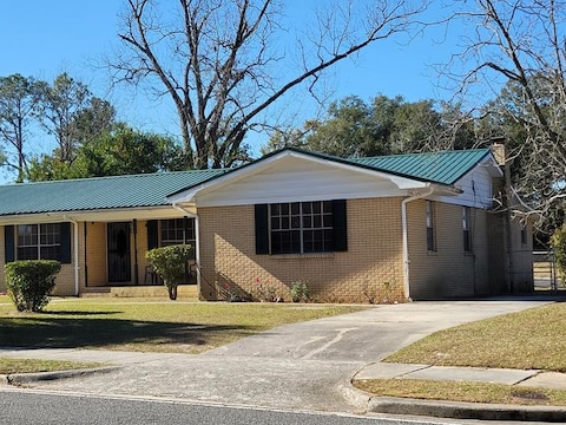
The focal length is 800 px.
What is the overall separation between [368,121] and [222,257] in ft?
95.6

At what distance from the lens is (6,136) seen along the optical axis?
64492 millimetres

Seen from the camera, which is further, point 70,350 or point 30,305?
point 30,305

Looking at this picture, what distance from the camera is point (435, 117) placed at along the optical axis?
29316mm

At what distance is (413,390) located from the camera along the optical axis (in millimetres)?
9381

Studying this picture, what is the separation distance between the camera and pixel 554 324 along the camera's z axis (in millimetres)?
14607

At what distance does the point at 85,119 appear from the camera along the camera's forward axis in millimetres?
61773

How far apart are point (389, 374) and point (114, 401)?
3.54 m

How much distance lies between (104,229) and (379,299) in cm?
1117

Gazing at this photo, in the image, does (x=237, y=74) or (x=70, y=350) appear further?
(x=237, y=74)

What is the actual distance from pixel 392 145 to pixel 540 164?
26.9 m

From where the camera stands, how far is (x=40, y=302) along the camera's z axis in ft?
64.5

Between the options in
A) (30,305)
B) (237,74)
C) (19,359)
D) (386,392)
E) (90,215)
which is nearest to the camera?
(386,392)

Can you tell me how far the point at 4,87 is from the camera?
64.2m

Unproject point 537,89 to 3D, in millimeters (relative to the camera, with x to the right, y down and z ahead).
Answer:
(5674, -2752, 17910)

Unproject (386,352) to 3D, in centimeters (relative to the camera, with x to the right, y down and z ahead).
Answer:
(161, 219, 1253)

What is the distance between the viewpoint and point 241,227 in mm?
22818

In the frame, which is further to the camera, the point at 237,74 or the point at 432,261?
the point at 237,74

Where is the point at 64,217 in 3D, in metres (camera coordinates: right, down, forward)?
(-7.25, 0.18, 26.45)

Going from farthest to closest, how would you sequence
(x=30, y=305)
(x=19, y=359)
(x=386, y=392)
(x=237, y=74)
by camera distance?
1. (x=237, y=74)
2. (x=30, y=305)
3. (x=19, y=359)
4. (x=386, y=392)

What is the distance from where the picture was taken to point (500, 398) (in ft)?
28.9

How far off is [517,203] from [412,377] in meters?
17.4

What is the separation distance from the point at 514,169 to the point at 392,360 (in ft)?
93.7
